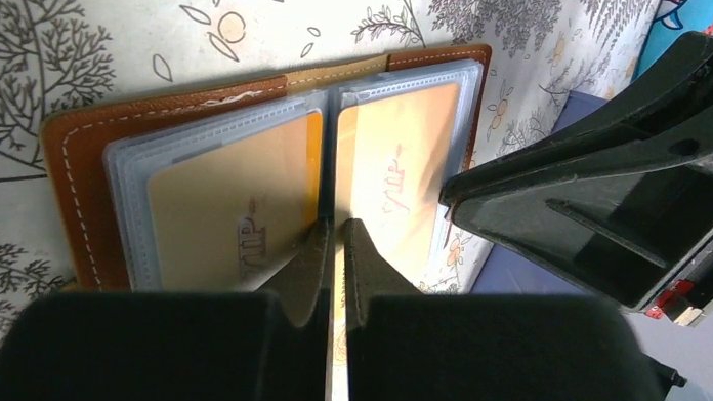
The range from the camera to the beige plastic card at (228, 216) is 11.4 cm.
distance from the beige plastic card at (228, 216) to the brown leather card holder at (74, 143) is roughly 4.0 cm
